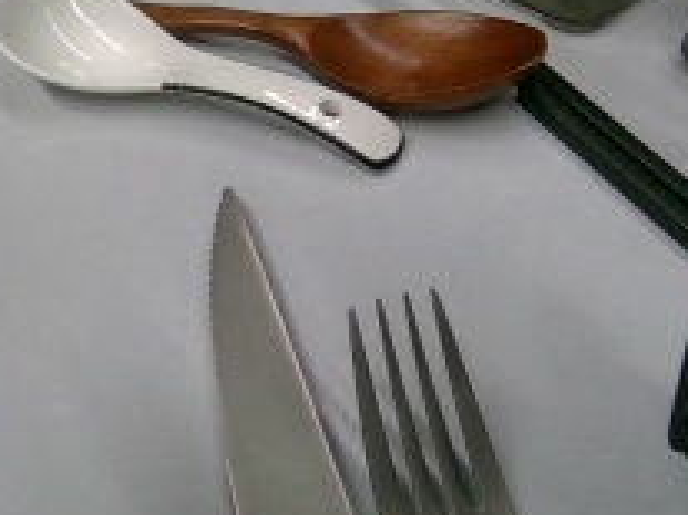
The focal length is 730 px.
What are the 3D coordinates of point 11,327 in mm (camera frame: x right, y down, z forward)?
(-79, 17, 163)

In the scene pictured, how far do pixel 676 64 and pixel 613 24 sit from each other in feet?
0.08

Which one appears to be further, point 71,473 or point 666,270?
point 666,270

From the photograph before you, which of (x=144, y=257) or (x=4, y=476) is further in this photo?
(x=144, y=257)

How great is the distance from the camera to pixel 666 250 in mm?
172

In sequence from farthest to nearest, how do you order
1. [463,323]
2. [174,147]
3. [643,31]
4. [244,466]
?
[643,31], [174,147], [463,323], [244,466]

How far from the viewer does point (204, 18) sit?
22.2 cm

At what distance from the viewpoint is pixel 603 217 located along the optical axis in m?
0.18

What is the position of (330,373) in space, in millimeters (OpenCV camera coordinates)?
(-3, 24, 154)

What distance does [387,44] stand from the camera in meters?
0.20

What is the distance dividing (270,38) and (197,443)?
0.12 metres

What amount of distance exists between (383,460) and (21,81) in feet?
0.56

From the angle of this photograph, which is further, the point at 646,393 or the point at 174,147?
the point at 174,147

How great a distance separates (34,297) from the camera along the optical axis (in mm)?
168

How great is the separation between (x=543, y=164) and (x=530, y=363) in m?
0.06

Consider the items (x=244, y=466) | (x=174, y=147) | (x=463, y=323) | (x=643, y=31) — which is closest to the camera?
(x=244, y=466)

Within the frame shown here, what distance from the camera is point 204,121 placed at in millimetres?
206

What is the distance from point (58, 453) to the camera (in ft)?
0.47

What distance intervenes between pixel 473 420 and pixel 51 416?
3.43 inches

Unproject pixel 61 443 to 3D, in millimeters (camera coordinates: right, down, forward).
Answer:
(-59, 39, 144)

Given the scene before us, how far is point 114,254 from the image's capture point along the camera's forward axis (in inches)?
6.93

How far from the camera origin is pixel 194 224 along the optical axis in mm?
181
